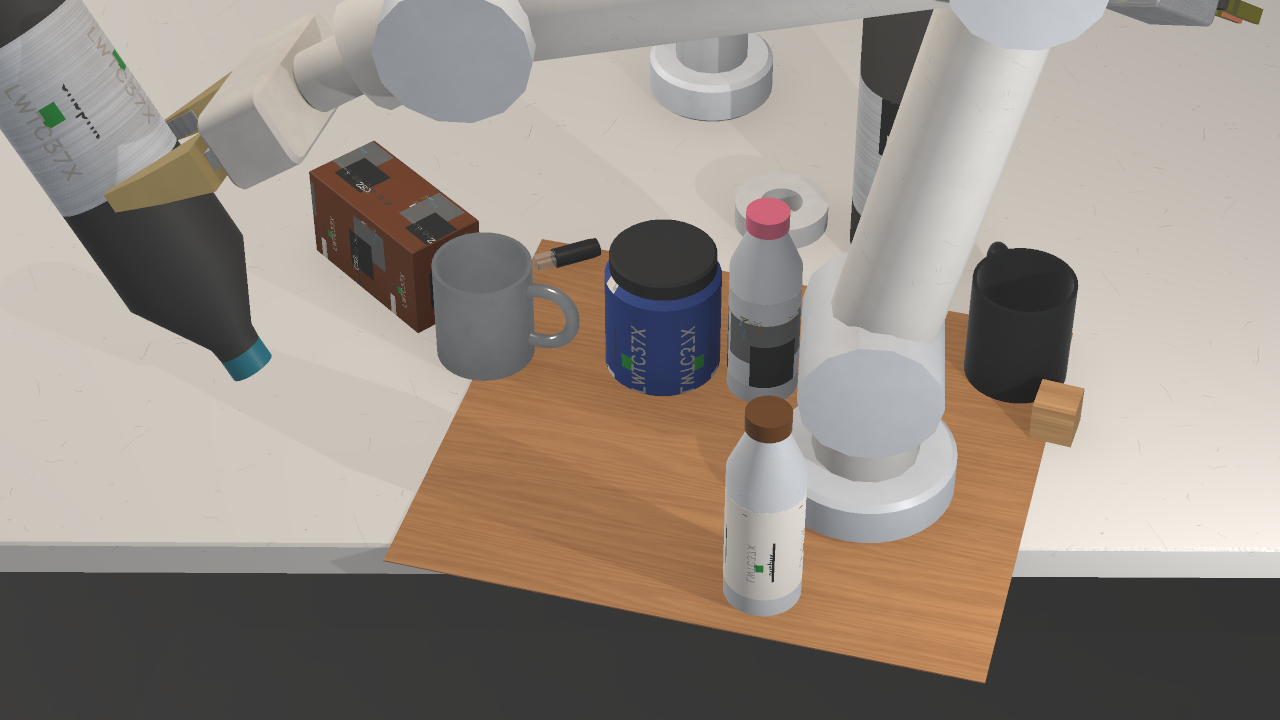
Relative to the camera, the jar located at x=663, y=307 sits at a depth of 190 centimeters.
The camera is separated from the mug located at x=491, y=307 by 193 centimeters.
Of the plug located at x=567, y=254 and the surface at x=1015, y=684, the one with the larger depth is the surface at x=1015, y=684.
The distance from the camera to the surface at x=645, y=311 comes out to 190 centimeters.
